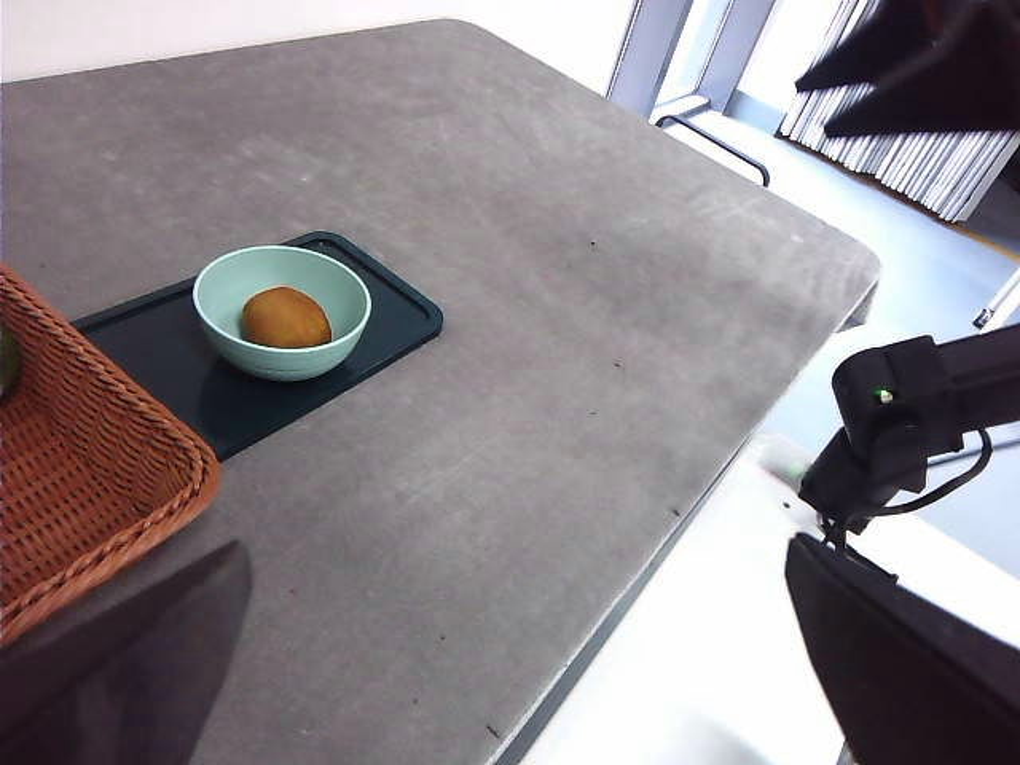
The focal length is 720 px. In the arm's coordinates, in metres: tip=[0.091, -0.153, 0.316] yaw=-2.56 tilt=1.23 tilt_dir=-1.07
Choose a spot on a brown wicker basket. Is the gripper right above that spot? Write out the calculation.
Brown wicker basket: pixel (104, 474)
Where the gripper would land: below the picture
Offset right in the picture ≈ -0.197 m
Offset up in the picture ≈ 0.223 m
Picture right, in the arm's axes = (cos(yaw), sin(yaw)) = (cos(-2.56), sin(-2.56)) = (-0.836, -0.549)
Picture up, in the arm's axes = (-sin(yaw), cos(yaw)) = (0.549, -0.836)
Move = offset right * picture right + offset up * picture up = -0.197 * (-0.836, -0.549) + 0.223 * (0.549, -0.836) = (0.287, -0.078) m
New position = tip + move = (0.091, -0.153) + (0.287, -0.078) = (0.378, -0.231) m
Distance to move = sqrt(0.287^2 + (-0.078)^2) = 0.297 m
Lined up (within 0.02 m)? 0.297 >= 0.02, so no
